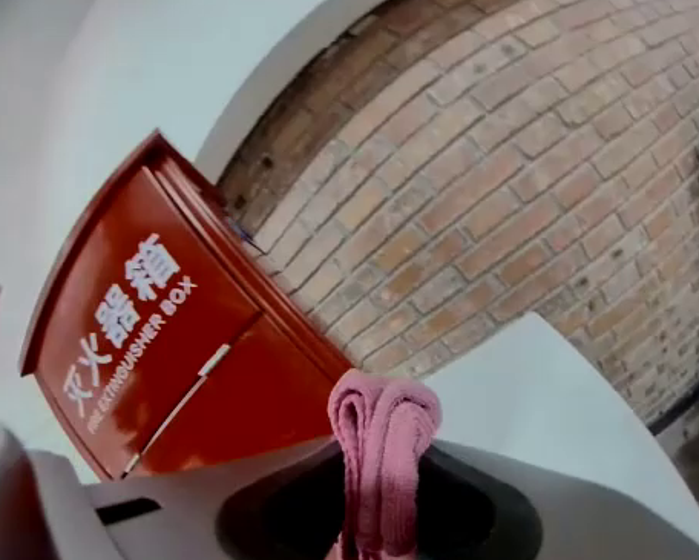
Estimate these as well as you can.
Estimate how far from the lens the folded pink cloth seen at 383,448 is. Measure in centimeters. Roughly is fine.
Roughly 7 cm.
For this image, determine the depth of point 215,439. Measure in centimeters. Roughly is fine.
Roughly 16 cm.
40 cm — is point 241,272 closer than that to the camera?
Yes.
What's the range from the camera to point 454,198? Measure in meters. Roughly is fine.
Roughly 0.42 m.
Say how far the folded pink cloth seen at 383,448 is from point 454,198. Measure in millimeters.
Roughly 453 mm.
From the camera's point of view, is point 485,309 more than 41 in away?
No.
